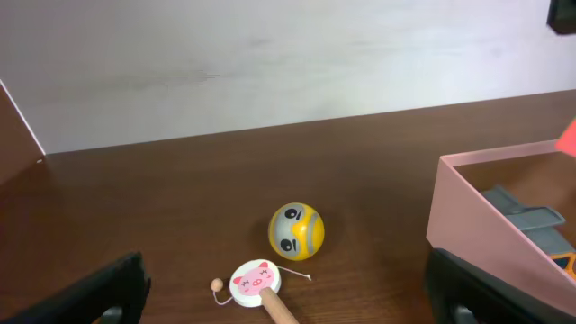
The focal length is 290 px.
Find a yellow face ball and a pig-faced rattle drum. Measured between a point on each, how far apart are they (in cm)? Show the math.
Yellow face ball: pixel (297, 224), depth ~ 28.2 cm
Pig-faced rattle drum: pixel (255, 282), depth ~ 28.1 cm
Offset in the image plane ~ 6.9 cm
Depth offset = 28.2 - 28.1 = 0.1 cm
Total distance = sqrt(offset in the image plane**2 + depth offset**2) = sqrt(6.9**2 + 0.1**2) = 6.9 cm
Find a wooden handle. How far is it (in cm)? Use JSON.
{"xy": [273, 306], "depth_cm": 25.6}
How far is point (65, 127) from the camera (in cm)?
63.7
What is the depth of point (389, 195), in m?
0.385
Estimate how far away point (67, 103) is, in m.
0.610
